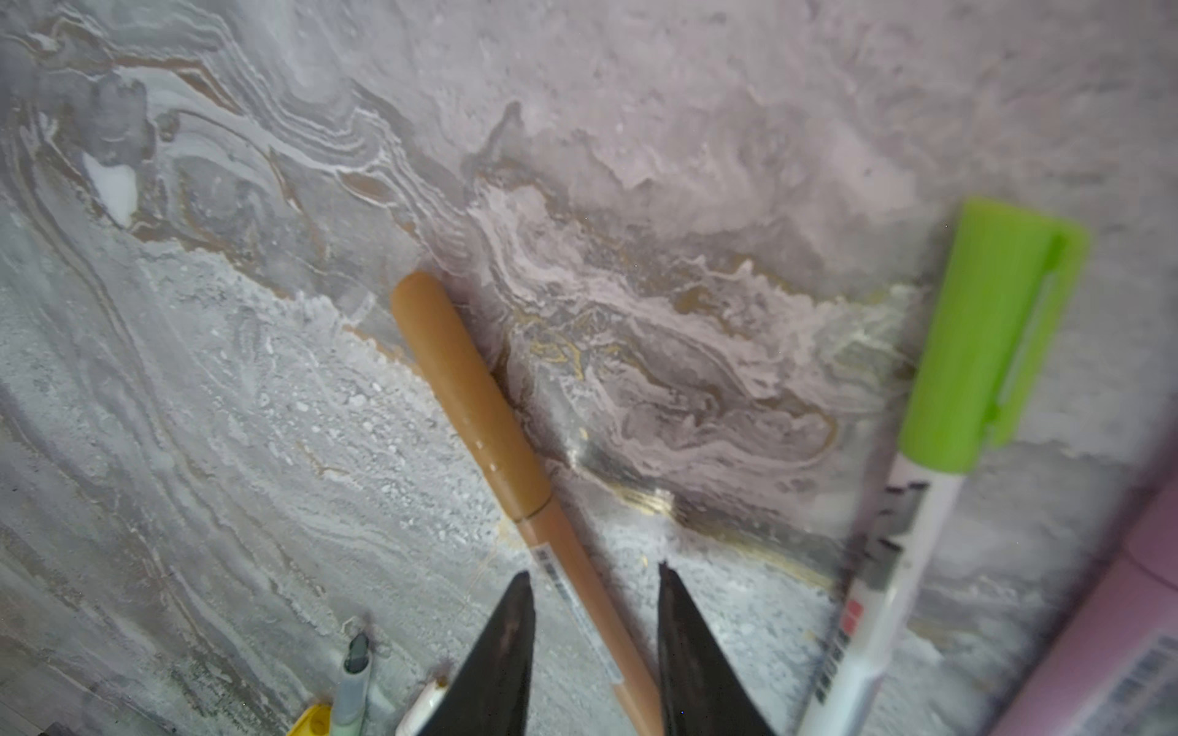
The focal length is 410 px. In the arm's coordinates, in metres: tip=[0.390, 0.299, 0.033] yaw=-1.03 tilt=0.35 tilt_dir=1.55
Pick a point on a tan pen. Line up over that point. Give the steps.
Tan pen: at (573, 573)
Spot straight below the gripper: (606, 545)
Offset right in the image ≈ -0.007 m
Offset up in the image ≈ -0.004 m
Image right, in the arm's axes = (cos(yaw), sin(yaw)) = (cos(-1.03), sin(-1.03)) = (0.515, -0.857)
Image up, in the arm's axes = (-sin(yaw), cos(yaw)) = (0.857, 0.515)
Move = offset right × image right + offset up × image up = -0.007 × (0.515, -0.857) + (-0.004) × (0.857, 0.515) = (-0.007, 0.004) m
Target = tip + move = (0.390, 0.299) + (-0.007, 0.004) = (0.383, 0.303) m
Length of the move = √((-0.007)² + 0.004²) = 0.008 m
Lined up before the move (within 0.02 m)? 0.008 < 0.02, so yes
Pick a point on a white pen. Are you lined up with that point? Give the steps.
White pen: at (880, 593)
Spot straight below the gripper: (606, 545)
Offset right in the image ≈ 0.059 m
Offset up in the image ≈ 0.010 m (measured in the arm's xy plane; from this camera angle, the point appears below the landing spot)
Image right, in the arm's axes = (cos(yaw), sin(yaw)) = (cos(-1.03), sin(-1.03)) = (0.515, -0.857)
Image up, in the arm's axes = (-sin(yaw), cos(yaw)) = (0.857, 0.515)
Move = offset right × image right + offset up × image up = 0.059 × (0.515, -0.857) + 0.010 × (0.857, 0.515) = (0.039, -0.045) m
Target = tip + move = (0.390, 0.299) + (0.039, -0.045) = (0.429, 0.254) m
Length of the move = √(0.039² + (-0.045)²) = 0.060 m
Lined up (within 0.02 m)? 0.060 ≥ 0.02, so no
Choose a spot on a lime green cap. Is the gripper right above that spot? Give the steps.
Lime green cap: at (994, 343)
Spot straight below the gripper: (606, 545)
Offset right in the image ≈ 0.065 m
Offset up in the image ≈ 0.059 m
Image right, in the arm's axes = (cos(yaw), sin(yaw)) = (cos(-1.03), sin(-1.03)) = (0.515, -0.857)
Image up, in the arm's axes = (-sin(yaw), cos(yaw)) = (0.857, 0.515)
Move = offset right × image right + offset up × image up = 0.065 × (0.515, -0.857) + 0.059 × (0.857, 0.515) = (0.084, -0.025) m
Target = tip + move = (0.390, 0.299) + (0.084, -0.025) = (0.474, 0.274) m
Length of the move = √(0.084² + (-0.025)²) = 0.088 m
Lined up (within 0.02 m)? 0.088 ≥ 0.02, so no
